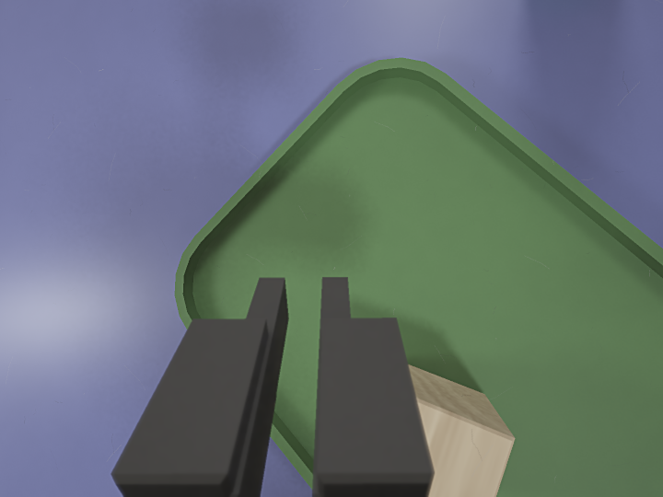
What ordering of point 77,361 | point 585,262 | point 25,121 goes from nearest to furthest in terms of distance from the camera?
1. point 585,262
2. point 77,361
3. point 25,121

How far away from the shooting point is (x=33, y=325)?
221 millimetres

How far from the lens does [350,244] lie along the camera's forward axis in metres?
0.179

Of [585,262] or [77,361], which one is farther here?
[77,361]

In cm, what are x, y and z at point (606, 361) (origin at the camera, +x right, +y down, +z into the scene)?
(12.4, 5.1, 15.1)

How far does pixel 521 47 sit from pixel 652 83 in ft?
0.200

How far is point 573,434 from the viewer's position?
15.2 centimetres

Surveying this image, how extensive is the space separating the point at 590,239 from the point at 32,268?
32.8cm

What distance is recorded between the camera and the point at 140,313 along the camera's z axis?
0.674 feet

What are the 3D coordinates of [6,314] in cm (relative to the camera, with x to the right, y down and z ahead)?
(-21.9, 4.4, 22.7)

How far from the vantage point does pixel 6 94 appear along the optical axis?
242 millimetres

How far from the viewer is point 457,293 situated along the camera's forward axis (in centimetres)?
16.6

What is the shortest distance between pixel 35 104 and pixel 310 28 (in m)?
0.201

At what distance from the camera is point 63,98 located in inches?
9.07

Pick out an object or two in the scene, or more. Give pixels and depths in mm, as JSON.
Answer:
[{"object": "tray", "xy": [454, 276], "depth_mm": 167}, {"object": "cube", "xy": [461, 437], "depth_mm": 119}]

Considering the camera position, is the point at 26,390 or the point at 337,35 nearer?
the point at 337,35

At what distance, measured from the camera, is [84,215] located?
0.720ft

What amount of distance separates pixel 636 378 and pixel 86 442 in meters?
0.298
